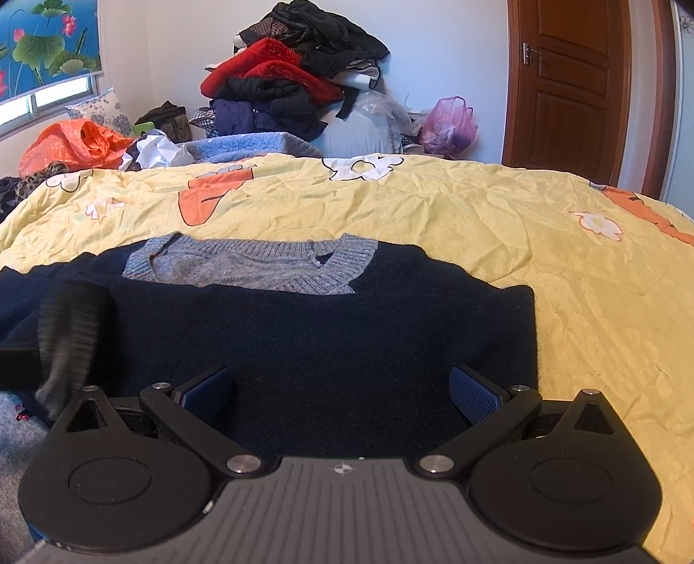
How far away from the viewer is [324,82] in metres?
1.368

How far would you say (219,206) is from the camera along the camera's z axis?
1.026 feet

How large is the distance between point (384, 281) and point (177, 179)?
0.373 m

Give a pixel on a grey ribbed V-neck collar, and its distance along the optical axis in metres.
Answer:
[329, 276], 0.212 metres

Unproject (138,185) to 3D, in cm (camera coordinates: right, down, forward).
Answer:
(-30.6, -14.4, 39.8)

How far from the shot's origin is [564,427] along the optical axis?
0.061 metres

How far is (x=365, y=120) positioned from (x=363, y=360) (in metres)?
1.528

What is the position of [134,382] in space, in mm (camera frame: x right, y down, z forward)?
(-108, 50, 135)

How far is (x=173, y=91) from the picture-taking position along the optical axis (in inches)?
79.05

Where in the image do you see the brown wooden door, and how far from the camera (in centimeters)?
[570, 84], 138.6 centimeters

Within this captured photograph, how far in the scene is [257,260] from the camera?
0.234 metres

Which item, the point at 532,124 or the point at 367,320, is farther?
the point at 532,124

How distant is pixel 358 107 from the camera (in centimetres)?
145.8

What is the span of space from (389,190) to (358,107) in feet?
4.505

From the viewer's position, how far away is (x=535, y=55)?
1362mm

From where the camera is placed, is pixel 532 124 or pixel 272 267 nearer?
pixel 272 267

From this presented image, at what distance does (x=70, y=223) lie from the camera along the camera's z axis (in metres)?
0.323

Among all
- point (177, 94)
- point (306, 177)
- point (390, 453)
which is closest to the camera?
point (390, 453)

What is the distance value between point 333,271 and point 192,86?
257.3 cm
